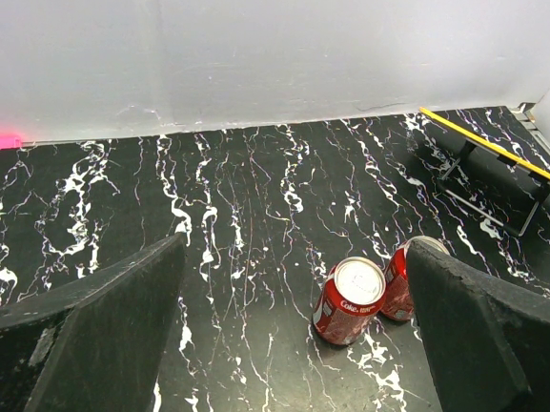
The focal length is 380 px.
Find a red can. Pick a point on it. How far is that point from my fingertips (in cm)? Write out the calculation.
Where the fingertips would meet: pixel (293, 248), depth: about 14.9 cm
Red can: pixel (353, 296), depth: about 37.1 cm
Ahead = object depth - fingertip depth = 37.1 - 14.9 = 22.2 cm
Right of the fingertips: about 5.6 cm
Down from the fingertips: about 7.6 cm
Total distance = sqrt(ahead^2 + right^2 + down^2) = sqrt(22.2^2 + 5.6^2 + 7.6^2) = 24.1 cm
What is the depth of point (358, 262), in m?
0.397
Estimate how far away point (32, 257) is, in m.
0.472
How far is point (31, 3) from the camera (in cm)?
46.9
